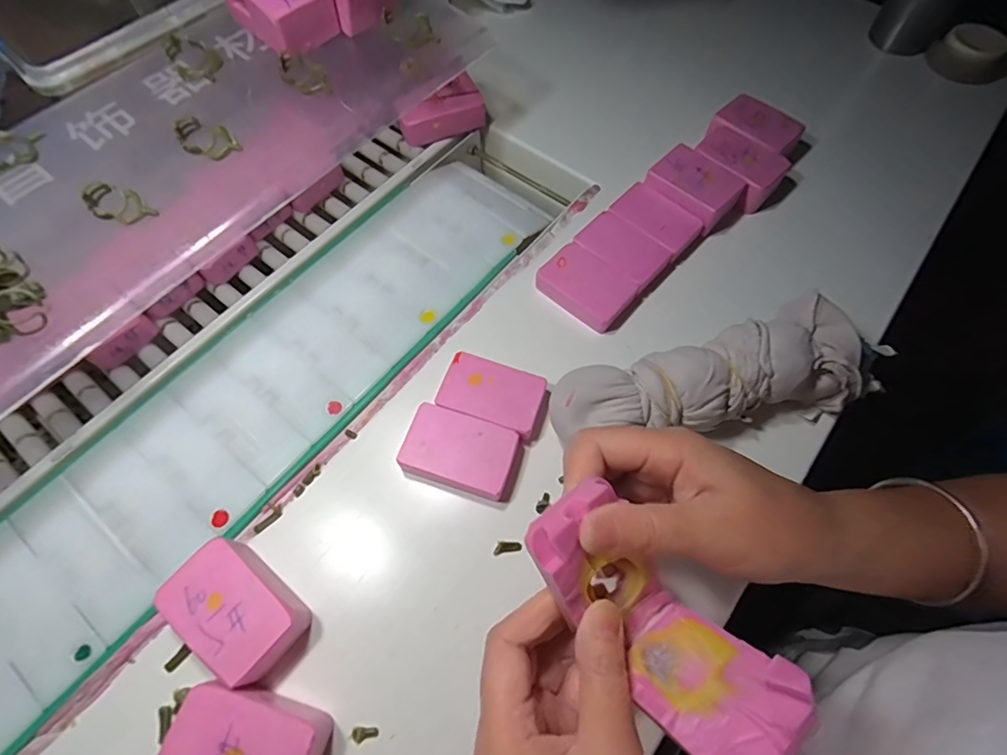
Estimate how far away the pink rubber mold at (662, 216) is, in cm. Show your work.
Edges: (625, 192), (691, 244)
Real span ≈ 7.0 cm
Span in pixels = √((691 − 625)² + (244 − 192)²) = 84 px
Focal length ≈ 500 px
Distance = focal length × real span / span in pixels = 500 × 7.0 / 84 = 41.7 cm
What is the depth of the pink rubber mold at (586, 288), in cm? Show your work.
Edges: (549, 260), (622, 313)
Real span ≈ 7.1 cm
Span in pixels = √((622 − 549)² + (313 − 260)²) = 90 px
Distance = focal length × real span / span in pixels = 500 × 7.1 / 90 = 39.4 cm
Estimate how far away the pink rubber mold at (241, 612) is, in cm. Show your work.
Edges: (184, 563), (279, 660)
Real span ≈ 7.6 cm
Span in pixels = √((279 − 184)² + (660 − 563)²) = 136 px
Distance = focal length × real span / span in pixels = 500 × 7.6 / 136 = 27.9 cm
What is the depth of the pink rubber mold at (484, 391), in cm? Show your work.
Edges: (446, 372), (542, 412)
Real span ≈ 7.3 cm
Span in pixels = √((542 − 446)² + (412 − 372)²) = 104 px
Distance = focal length × real span / span in pixels = 500 × 7.3 / 104 = 35.1 cm
